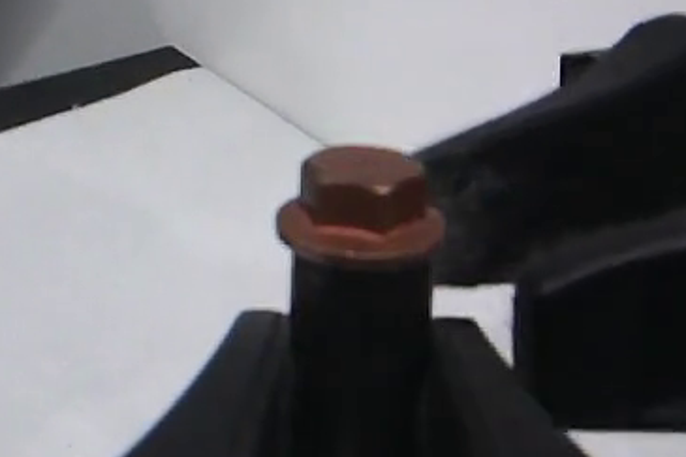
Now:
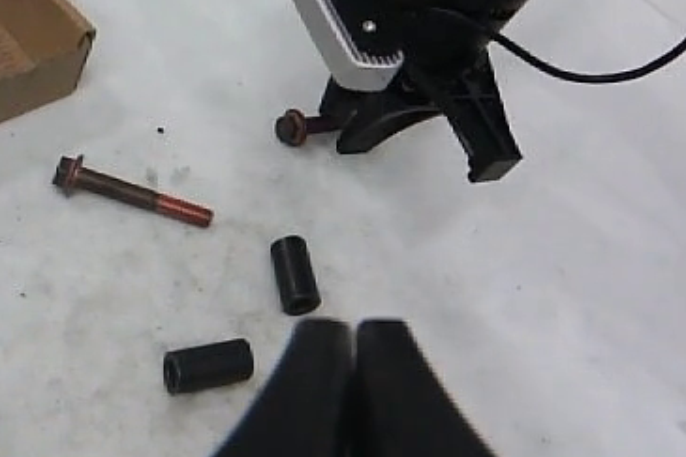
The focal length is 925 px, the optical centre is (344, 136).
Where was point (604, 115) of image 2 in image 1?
hidden
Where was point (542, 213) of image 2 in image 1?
out of view
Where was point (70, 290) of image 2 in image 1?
out of view
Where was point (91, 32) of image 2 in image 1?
out of view
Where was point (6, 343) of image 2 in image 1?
out of view
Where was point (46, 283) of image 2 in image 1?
out of view
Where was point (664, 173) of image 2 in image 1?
out of view
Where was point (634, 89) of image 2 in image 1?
hidden
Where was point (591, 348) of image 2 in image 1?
out of view
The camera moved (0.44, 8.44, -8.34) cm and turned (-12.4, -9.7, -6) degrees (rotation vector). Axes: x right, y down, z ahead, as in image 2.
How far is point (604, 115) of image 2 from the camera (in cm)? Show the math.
Same point in image 1: hidden, so can't triangulate
Estimated depth ≈ 63.9 cm
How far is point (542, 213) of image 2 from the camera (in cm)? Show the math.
Same point in image 1: out of view, so can't triangulate
Estimated depth ≈ 54.4 cm
